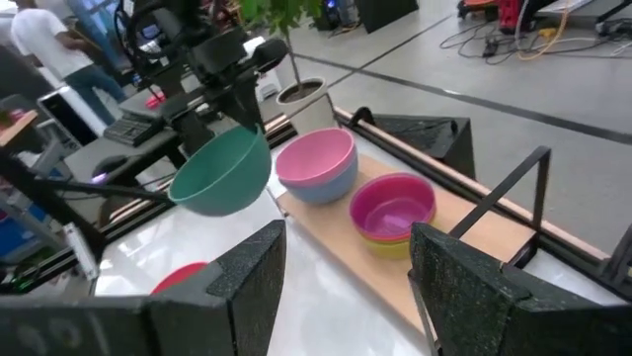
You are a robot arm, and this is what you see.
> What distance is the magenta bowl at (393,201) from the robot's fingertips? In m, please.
0.401
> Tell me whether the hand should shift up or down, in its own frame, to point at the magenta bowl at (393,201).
down
